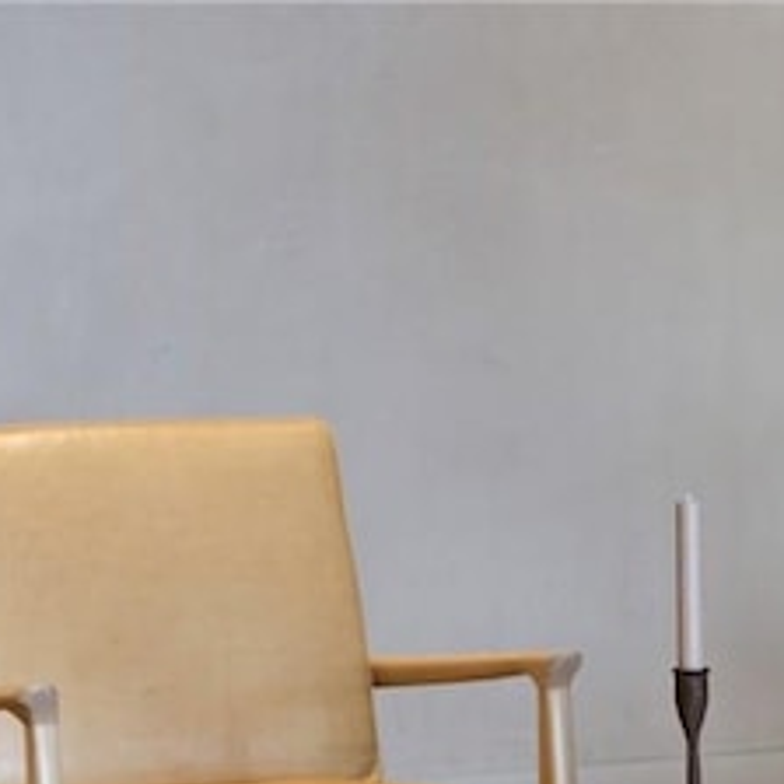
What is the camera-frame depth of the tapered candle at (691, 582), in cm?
246.3
